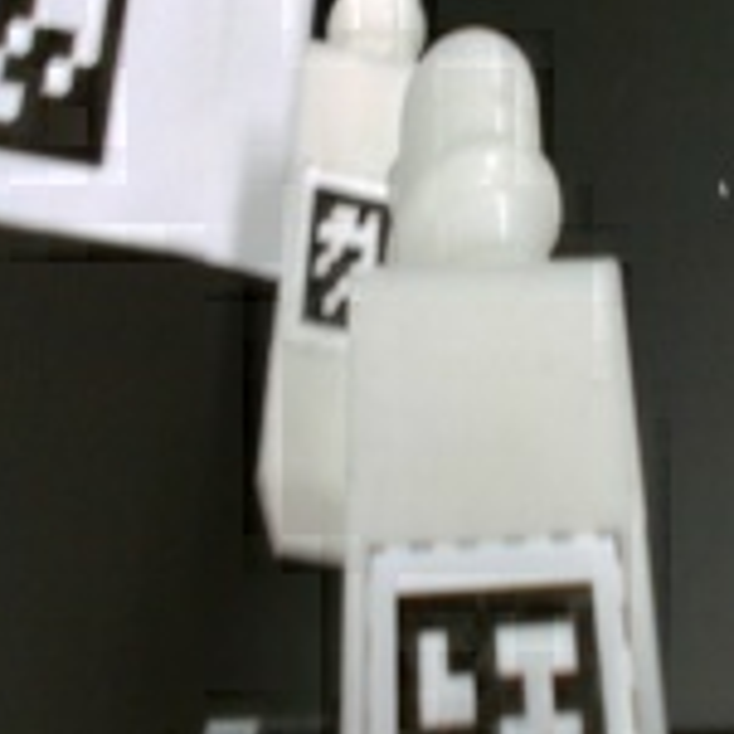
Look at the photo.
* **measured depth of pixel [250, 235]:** 0.202 m.
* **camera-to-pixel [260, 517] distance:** 0.185 m.
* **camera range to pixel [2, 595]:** 0.182 m.
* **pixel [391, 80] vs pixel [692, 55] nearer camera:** Pixel [391, 80].
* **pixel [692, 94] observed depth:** 0.214 m.
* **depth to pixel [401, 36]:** 0.190 m.
